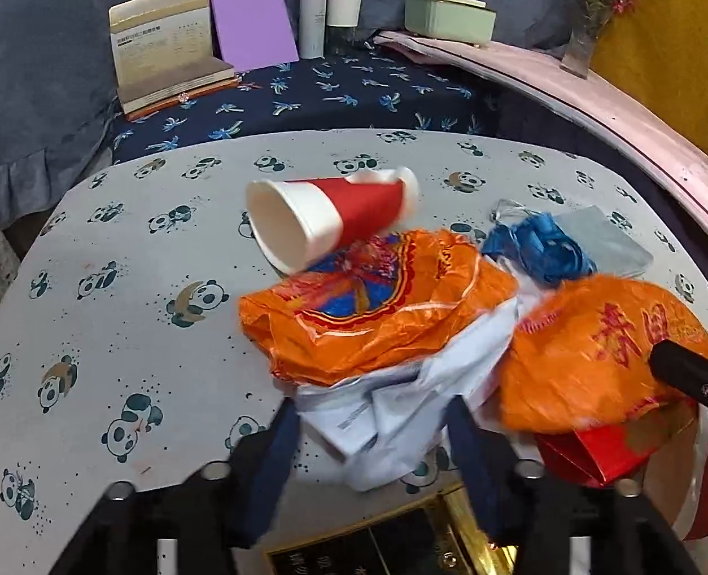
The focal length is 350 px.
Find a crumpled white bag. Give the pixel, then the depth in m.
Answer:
(387, 415), 0.125 m

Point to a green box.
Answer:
(449, 17)

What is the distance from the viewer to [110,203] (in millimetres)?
250

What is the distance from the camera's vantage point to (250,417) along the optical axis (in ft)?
0.449

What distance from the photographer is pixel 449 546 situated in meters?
0.094

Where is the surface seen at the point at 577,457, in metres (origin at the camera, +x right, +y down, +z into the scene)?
(0.083, 0.062, 0.097)

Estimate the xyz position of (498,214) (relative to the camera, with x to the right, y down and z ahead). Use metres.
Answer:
(0.106, -0.056, 0.238)

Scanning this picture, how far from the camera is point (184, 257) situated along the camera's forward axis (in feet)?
0.661

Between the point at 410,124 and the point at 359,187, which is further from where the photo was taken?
the point at 410,124

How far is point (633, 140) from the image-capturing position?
0.355 metres

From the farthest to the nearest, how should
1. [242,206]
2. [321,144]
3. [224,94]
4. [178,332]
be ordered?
[224,94] > [321,144] > [242,206] > [178,332]

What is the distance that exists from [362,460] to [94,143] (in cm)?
75.6

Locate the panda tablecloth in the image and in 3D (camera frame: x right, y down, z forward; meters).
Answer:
[88, 341], at (-0.156, 0.028, 0.157)

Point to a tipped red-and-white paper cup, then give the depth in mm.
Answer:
(325, 217), 152 mm

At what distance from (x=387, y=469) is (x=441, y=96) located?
0.616 m

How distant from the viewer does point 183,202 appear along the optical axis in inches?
9.52

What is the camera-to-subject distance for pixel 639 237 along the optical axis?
245mm

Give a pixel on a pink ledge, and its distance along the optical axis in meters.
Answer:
(624, 110), 0.552 meters

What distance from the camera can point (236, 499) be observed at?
0.067 m

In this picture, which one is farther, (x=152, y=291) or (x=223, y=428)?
(x=152, y=291)

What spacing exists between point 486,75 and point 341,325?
0.621 meters

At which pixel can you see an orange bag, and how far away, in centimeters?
(370, 302), 16.0 centimeters

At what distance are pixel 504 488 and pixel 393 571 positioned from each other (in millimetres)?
59
